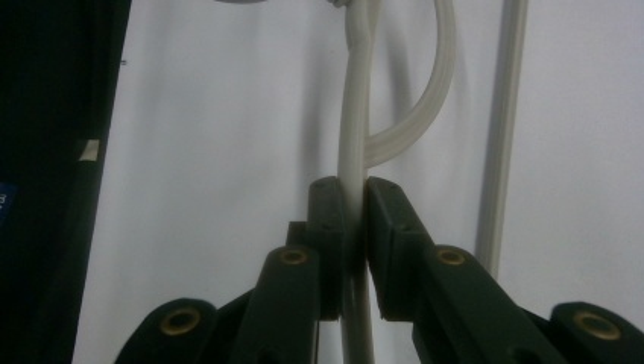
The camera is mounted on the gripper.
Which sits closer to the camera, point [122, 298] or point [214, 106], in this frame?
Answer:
Point [122, 298]
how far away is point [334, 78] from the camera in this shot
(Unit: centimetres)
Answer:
Roughly 17.4 cm
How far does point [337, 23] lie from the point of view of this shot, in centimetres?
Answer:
Roughly 18.3 cm
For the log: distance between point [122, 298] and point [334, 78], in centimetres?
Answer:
Roughly 14.7 cm
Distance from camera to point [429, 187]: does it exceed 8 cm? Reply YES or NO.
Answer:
YES
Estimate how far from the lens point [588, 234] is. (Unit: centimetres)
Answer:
Roughly 15.1 cm
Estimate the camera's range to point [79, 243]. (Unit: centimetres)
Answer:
Roughly 19.1 cm
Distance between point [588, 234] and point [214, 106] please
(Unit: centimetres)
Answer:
Roughly 19.0 cm
